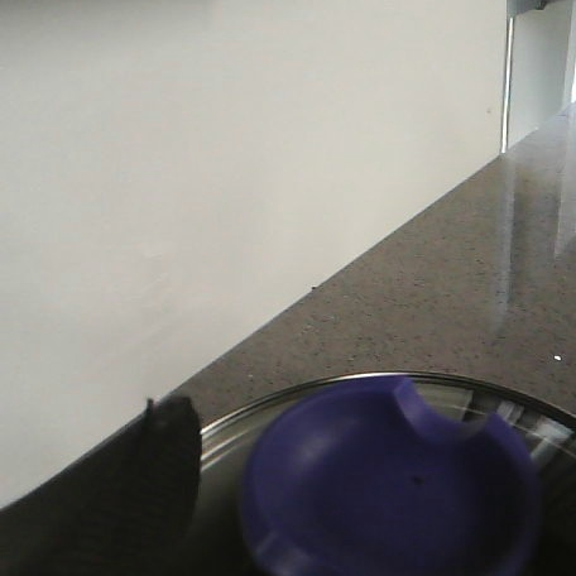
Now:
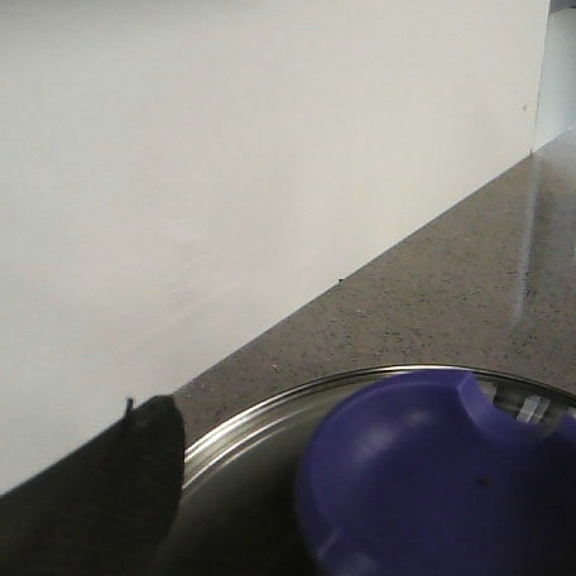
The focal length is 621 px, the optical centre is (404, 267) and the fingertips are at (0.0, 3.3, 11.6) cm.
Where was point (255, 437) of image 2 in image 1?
[222, 449]
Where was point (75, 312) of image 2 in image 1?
[50, 331]
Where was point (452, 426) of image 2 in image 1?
[391, 429]
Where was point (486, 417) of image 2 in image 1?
[422, 418]
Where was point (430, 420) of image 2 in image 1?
[369, 424]
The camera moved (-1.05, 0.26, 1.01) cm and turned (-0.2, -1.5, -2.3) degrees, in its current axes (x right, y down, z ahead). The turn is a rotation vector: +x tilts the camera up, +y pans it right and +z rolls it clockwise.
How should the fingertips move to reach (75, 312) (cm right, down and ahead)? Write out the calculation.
Same point in image 1: (50, 331)
Lens distortion: small
Corrected for the turn = (50, 331) rotated by (0.2, 1.5, 2.3) degrees = (69, 314)
Disparity in x = 69 - 75 = -6 px, too small to triangulate
Estimated depth ≈ 32.5 cm
Right of the camera = (x - centre x) * depth / focal length = (75 - 404) * 32.5 / 621 = -17.2 cm
Down from the camera = (y - centre y) * depth / focal length = (312 - 267) * 32.5 / 621 = 2.4 cm
Offset = (right, down, depth) - fingertips = (-17.2, 2.4, 32.5) - (0.0, 3.3, 11.6) = (-17.2, -0.9, 20.9) cm
Would closing now pinch that exact spot? no
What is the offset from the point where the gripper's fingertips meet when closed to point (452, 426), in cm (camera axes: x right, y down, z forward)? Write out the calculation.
Same point in image 1: (391, 429)
Lens distortion: small
Corrected for the turn = (391, 429) rotated by (0.2, 1.5, 2.3) degrees = (401, 426)
Disparity in x = 401 - 452 = -51 px
Pixels from centre = 401 - 404 = -3 px
Depth = (focal length * move right - pixels from centre * move ahead) / disparity = (621 * (-1.05) - (-3) * 1.01) / (-51) = (-652.05 - (-3.03)) / (-51) = -649.02 / (-51) = 12.7 cm
Right of the camera = (x - centre x) * depth / focal length = (452 - 404) * 12.7 / 621 = 1.0 cm
Down from the camera = (y - centre y) * depth / focal length = (426 - 267) * 12.7 / 621 = 3.3 cm
Offset = (right, down, depth) - fingertips = (1.0, 3.3, 12.7) - (0.0, 3.3, 11.6) = (1.0, 0.0, 1.1) cm
Would closing now pinch that exact spot? maybe
